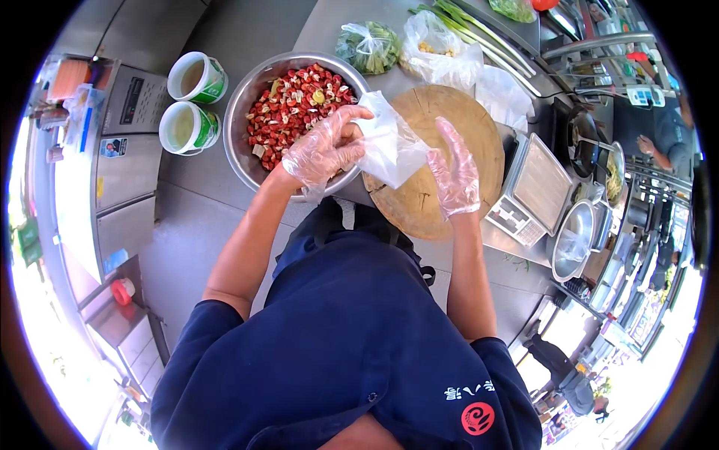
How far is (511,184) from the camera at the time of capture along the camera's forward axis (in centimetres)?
60.3

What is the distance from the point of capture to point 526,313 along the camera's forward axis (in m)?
1.770

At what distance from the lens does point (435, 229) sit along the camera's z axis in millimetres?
612

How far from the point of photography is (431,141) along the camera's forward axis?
52.6 cm

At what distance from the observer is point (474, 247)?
0.319 meters

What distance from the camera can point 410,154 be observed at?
1.281ft

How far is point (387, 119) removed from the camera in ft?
1.109

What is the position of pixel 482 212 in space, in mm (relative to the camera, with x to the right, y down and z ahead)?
(360, -17, 601)

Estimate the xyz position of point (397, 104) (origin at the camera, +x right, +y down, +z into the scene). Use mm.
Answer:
(98, -281, 515)

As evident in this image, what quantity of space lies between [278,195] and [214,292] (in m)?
0.180

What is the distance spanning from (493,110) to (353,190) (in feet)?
1.833

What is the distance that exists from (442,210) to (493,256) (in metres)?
1.379

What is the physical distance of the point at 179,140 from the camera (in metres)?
1.035

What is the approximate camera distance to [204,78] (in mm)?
859

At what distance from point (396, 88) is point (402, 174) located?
472mm

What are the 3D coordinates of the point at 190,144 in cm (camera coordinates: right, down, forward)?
(-89.4, -39.6, 94.6)
